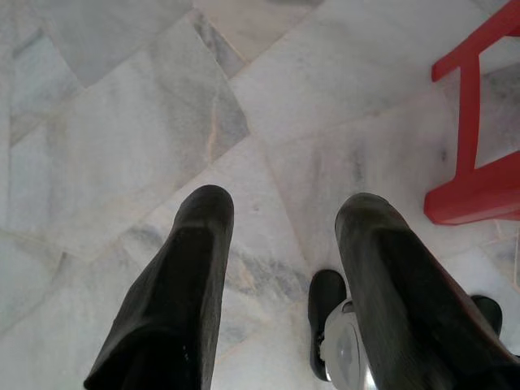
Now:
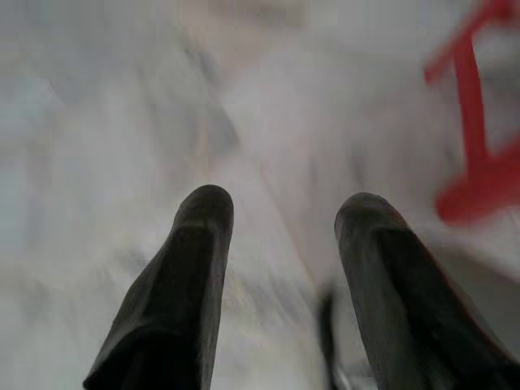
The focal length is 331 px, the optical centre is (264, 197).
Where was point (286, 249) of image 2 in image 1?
[288, 237]
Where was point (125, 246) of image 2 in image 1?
[141, 226]
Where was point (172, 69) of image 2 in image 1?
[184, 50]
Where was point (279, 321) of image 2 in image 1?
[279, 299]
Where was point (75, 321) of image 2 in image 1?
[99, 290]
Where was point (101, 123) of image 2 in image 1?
[114, 102]
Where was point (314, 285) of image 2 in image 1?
[311, 271]
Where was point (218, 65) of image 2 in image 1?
[230, 49]
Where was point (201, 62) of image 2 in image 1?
[213, 44]
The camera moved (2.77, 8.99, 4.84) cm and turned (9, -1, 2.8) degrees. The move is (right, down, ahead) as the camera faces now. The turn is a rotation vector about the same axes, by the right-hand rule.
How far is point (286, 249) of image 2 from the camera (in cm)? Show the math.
Match in image 1: (288, 237)
Lens distortion: small
Without the rotation = (288, 237) rotated by (-9, 1, -2.8) degrees = (298, 290)
Disparity in y = 290 - 249 = 41 px
Pixels from centre = 290 - 197 = 93 px
Depth = (focal length · move down - pixels from centre · move ahead) / disparity = (331 · 8.99 - 93 · 4.84) / 41 = (2975.69 - 450.12) / 41 = 2525.57 / 41 = 61.6 cm
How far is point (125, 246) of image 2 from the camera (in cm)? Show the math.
Match in image 1: (141, 226)
Lens distortion: small
Without the rotation = (141, 226) rotated by (-9, 1, -2.8) degrees = (147, 285)
Disparity in y = 285 - 246 = 39 px
Pixels from centre = 285 - 197 = 88 px
Depth = (focal length · move down - pixels from centre · move ahead) / disparity = (331 · 8.99 - 88 · 4.84) / 39 = (2975.69 - 425.92) / 39 = 2549.77 / 39 = 65.4 cm
